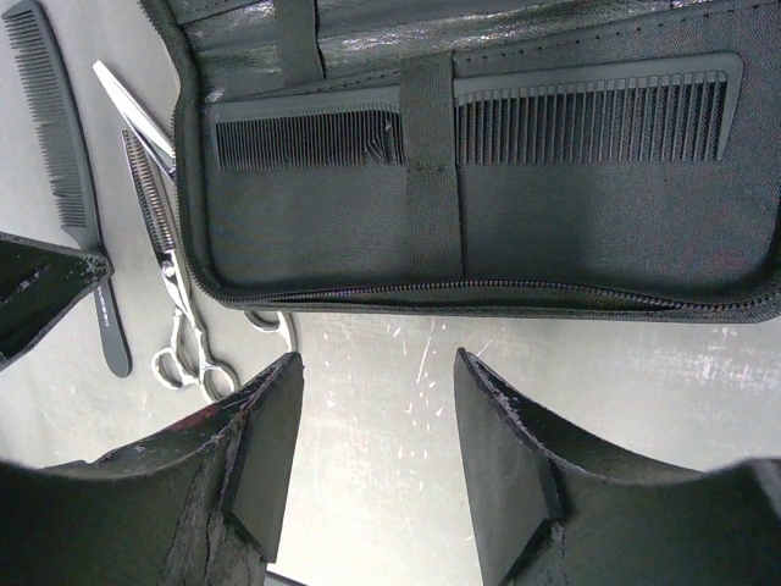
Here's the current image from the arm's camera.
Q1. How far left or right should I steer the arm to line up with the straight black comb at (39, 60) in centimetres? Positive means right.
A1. -17.6

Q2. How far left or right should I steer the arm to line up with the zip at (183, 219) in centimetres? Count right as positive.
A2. -8.6

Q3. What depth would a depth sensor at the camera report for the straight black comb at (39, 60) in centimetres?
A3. 24.3

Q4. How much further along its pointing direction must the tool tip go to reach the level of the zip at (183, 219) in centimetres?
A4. 7.9

